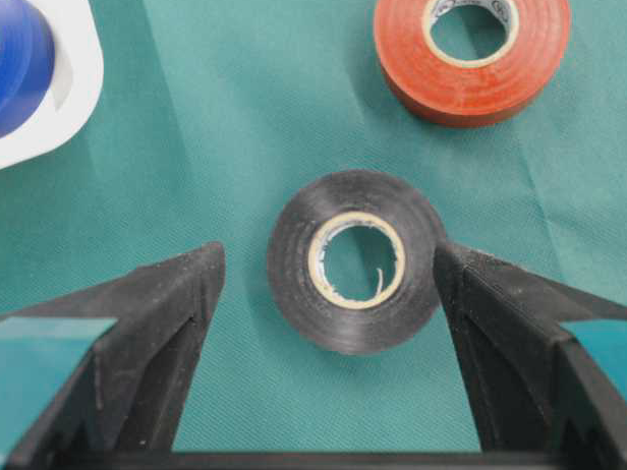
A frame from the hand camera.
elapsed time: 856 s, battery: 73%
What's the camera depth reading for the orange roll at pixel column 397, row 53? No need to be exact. 251 millimetres from the camera.
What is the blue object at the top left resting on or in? The blue object is on or in a white dish-like item.
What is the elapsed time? 856 s
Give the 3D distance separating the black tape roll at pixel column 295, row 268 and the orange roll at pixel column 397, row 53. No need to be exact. Estimated: 92 millimetres.
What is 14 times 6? 84
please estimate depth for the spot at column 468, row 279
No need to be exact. I'd estimate 134 millimetres.
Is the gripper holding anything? No, its fingers are open and it does not appear to be holding anything.
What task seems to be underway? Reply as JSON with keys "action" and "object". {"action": "pick up", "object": "black tape roll"}
